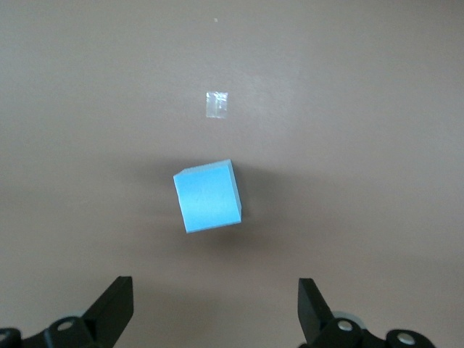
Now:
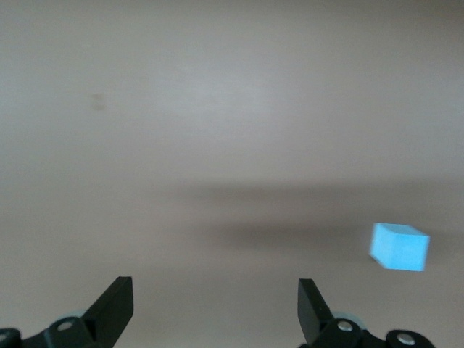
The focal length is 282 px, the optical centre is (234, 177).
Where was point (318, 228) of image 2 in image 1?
out of view
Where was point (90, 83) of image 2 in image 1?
[209, 75]
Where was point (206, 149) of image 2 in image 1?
[359, 190]
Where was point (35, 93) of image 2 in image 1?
[123, 80]
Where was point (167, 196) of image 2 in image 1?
[291, 246]
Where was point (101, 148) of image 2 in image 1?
hidden
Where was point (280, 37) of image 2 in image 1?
out of view
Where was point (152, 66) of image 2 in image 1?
[305, 62]
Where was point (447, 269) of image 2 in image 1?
out of view
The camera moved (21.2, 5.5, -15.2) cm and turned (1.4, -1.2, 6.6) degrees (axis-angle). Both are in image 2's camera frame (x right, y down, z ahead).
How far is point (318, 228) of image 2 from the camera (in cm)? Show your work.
Same point in image 1: out of view, so can't triangulate
Estimated depth: about 51.5 cm
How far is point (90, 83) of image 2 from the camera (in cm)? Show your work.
Same point in image 1: (209, 75)
Lens distortion: small
With the camera's turn undone = (209, 75) rotated by (-1.4, 1.2, -6.6) degrees = (204, 86)
Parallax in x = 204 - 90 = 114 px
Pixels from centre = 204 - 234 = -30 px
Depth = (focal length * move right - pixels from centre * move ahead) / parallax = (282 * 21.2 - (-30) * (-15.2)) / 114 = (5978.4 - 456) / 114 = 5522.4 / 114 = 48.4 cm
